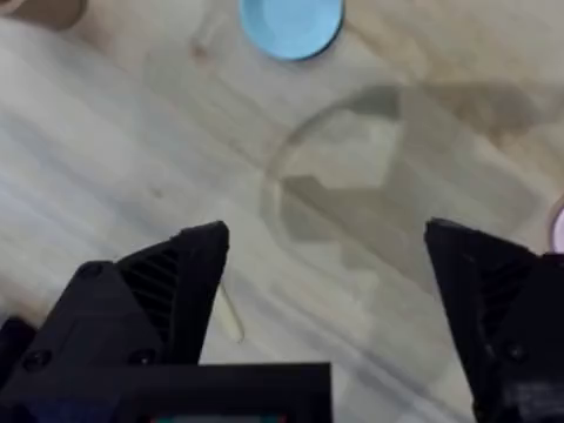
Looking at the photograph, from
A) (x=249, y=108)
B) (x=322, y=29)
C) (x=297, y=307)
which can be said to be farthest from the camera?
(x=297, y=307)

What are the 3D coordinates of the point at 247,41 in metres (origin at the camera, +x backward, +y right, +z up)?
(-0.351, -0.028, 0.138)

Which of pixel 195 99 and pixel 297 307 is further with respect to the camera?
pixel 297 307

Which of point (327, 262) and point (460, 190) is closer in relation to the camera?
point (460, 190)

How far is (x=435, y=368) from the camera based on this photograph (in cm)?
39.3

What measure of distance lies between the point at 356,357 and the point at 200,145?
243mm

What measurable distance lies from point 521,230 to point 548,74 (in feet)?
0.42

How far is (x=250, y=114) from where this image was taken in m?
0.36

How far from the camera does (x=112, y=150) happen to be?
0.39 metres

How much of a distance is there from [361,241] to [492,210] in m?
0.12

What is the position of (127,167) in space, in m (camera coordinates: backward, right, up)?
(-0.396, -0.136, 0.039)

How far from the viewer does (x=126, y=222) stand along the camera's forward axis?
41.0cm

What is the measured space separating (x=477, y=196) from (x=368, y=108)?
0.388ft

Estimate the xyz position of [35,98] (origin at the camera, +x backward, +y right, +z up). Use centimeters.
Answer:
(-39.4, -21.2, 9.9)

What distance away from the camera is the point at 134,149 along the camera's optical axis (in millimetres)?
390

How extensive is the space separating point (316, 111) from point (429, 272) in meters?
0.17

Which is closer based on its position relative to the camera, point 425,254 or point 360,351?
point 425,254

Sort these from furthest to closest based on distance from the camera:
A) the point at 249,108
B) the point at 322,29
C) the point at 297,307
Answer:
the point at 297,307 → the point at 249,108 → the point at 322,29

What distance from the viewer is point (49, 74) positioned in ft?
1.27

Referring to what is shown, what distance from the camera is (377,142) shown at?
1.154 feet

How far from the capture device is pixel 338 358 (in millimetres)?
409

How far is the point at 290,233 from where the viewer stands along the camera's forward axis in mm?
385

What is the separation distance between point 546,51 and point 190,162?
0.996ft
